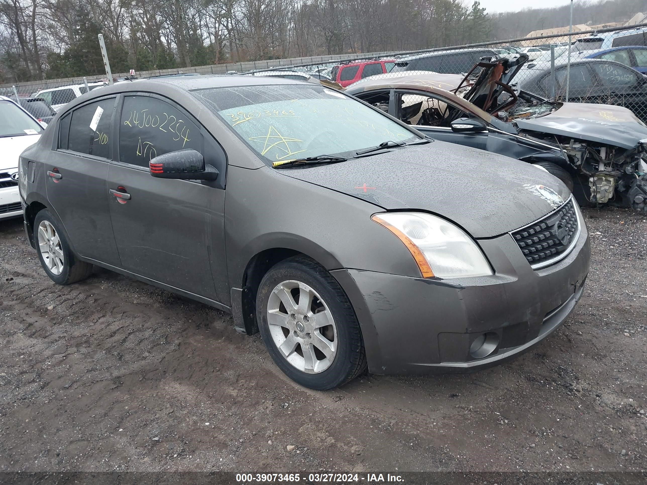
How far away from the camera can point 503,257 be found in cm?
232

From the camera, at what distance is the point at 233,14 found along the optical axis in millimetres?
39344

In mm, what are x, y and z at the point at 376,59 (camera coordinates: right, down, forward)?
(1624, -5648, 15281)

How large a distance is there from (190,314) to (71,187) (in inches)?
53.5

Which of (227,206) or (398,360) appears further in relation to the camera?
(227,206)

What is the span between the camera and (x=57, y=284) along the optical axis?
15.5 feet

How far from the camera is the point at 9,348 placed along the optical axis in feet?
11.8

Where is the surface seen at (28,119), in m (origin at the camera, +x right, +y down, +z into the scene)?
(-4.77, -1.99, 8.00)

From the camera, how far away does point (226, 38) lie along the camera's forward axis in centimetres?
4022

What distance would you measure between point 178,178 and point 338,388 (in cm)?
150

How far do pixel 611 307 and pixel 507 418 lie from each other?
5.44 feet

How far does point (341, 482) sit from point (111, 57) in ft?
127

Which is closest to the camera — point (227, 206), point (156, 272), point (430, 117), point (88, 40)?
point (227, 206)

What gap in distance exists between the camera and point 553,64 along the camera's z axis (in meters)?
8.74

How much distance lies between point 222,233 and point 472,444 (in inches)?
68.2

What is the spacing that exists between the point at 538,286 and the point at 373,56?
1512cm

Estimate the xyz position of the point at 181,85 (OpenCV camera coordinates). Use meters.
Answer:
(-0.95, -1.05, 3.31)

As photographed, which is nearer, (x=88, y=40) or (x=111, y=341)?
(x=111, y=341)

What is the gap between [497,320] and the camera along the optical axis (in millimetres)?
2273

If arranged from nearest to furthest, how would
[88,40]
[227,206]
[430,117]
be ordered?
[227,206] < [430,117] < [88,40]

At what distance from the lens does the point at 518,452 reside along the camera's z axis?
2.26 metres

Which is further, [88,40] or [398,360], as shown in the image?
[88,40]

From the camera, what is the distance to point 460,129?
5.11m
